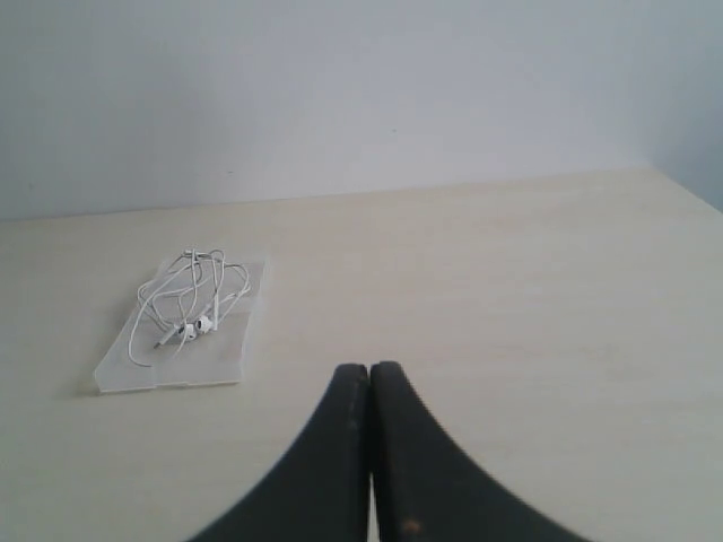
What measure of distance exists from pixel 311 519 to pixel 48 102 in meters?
0.70

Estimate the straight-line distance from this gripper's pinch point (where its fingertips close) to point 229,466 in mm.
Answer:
267

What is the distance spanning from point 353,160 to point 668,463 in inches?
18.86

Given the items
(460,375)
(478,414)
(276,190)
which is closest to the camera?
(478,414)

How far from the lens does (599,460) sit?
1.111ft

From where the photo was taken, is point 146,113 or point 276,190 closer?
point 146,113

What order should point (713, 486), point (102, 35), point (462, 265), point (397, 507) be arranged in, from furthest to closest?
point (102, 35), point (462, 265), point (713, 486), point (397, 507)

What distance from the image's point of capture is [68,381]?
1.424 ft

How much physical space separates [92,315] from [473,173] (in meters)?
0.47

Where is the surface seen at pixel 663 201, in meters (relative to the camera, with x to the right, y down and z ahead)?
(0.349, -0.056, 0.646)

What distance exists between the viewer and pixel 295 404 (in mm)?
396

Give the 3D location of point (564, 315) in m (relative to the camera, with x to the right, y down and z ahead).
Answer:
(0.171, 0.055, 0.467)

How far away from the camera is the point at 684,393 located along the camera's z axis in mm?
382

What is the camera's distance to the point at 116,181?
695 millimetres

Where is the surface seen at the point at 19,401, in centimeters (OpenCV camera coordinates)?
(-25.2, 11.2, 41.7)

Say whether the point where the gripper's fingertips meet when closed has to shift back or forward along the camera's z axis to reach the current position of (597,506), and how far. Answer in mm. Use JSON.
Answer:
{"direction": "forward", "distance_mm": 191}

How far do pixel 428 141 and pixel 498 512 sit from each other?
65.4 centimetres

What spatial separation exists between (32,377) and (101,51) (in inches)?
14.19

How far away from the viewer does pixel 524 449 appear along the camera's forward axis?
1.142 ft

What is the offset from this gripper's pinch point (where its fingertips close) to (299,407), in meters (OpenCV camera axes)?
(-0.044, 0.077, 0.273)

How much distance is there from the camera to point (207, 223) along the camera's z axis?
673 millimetres

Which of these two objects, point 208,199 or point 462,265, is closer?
point 462,265

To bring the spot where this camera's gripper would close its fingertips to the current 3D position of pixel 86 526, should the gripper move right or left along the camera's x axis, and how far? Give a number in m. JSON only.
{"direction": "left", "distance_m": 0.158}

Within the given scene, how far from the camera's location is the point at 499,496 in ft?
0.23

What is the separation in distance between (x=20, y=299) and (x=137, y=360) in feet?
0.60

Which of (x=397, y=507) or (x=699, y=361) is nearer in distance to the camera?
(x=397, y=507)

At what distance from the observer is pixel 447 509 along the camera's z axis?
0.07 meters
